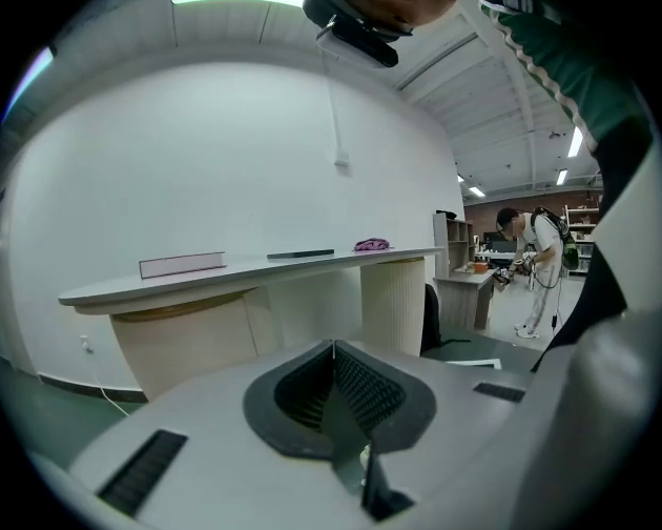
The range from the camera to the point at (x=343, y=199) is 88.1 cm.
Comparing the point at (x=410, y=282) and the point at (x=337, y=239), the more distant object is the point at (x=337, y=239).
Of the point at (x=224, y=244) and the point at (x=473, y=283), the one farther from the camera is the point at (x=473, y=283).
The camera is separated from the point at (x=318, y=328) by 86.2 cm.
